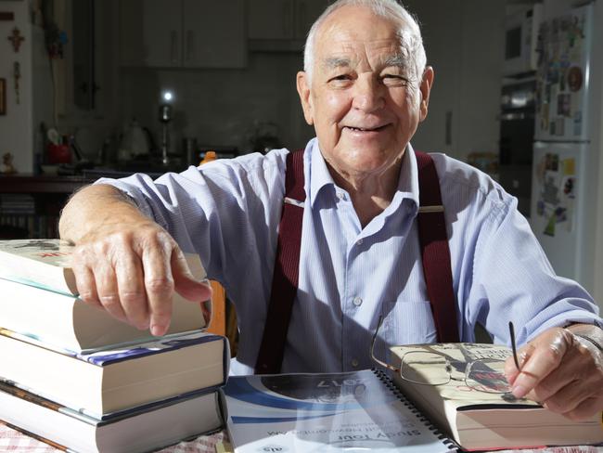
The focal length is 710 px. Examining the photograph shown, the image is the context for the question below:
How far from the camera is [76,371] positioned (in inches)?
27.8

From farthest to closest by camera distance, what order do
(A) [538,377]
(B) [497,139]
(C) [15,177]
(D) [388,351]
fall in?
(B) [497,139] → (C) [15,177] → (D) [388,351] → (A) [538,377]

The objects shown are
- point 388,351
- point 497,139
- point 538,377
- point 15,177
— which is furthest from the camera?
point 497,139

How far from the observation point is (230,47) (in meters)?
5.34

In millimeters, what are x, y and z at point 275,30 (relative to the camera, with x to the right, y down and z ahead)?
(-192, -1476, 5348)

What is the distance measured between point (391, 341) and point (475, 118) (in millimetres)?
4243

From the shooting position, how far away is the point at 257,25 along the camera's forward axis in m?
5.34

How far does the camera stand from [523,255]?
122cm

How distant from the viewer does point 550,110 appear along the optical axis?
379 cm

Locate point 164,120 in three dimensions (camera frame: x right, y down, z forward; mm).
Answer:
(-1032, -801, 5359)

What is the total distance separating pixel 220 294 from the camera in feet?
4.89

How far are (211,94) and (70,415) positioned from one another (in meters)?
5.09

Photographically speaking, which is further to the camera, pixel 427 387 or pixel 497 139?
pixel 497 139

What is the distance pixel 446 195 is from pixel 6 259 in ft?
2.66

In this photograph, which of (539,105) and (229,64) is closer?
(539,105)

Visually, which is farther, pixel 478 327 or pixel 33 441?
pixel 478 327

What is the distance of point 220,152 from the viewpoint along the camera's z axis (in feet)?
17.0

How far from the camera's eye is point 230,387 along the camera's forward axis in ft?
2.87

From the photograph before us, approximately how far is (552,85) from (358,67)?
2.83 m

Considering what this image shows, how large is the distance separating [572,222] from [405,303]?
259cm

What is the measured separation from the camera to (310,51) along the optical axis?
134 centimetres

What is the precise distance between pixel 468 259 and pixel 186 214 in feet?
1.65

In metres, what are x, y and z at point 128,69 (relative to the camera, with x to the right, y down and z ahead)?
(-1.37, -1.24, 5.62)
